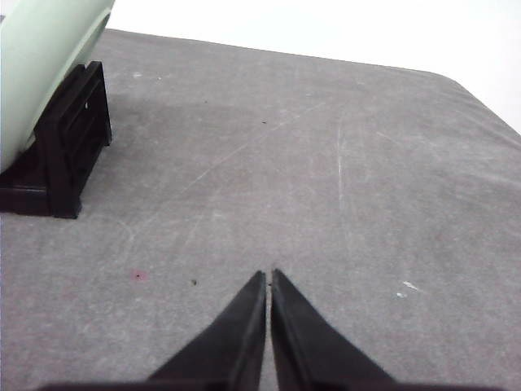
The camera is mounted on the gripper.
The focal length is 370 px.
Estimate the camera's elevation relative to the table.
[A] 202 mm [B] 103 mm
[A]
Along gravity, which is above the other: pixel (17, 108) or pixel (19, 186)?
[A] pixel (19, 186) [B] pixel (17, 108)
[B]
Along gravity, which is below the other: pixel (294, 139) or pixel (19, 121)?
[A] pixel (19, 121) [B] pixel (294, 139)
[B]
